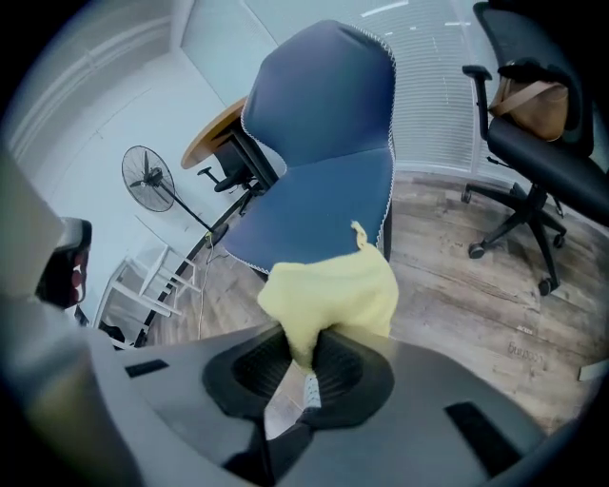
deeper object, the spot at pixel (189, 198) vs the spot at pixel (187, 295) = The spot at pixel (189, 198).
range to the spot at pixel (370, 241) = 16.9 centimeters.
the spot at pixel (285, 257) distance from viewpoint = 22.3 centimeters.
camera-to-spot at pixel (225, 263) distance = 114.1 centimeters.
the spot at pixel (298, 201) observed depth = 31.7 centimeters.
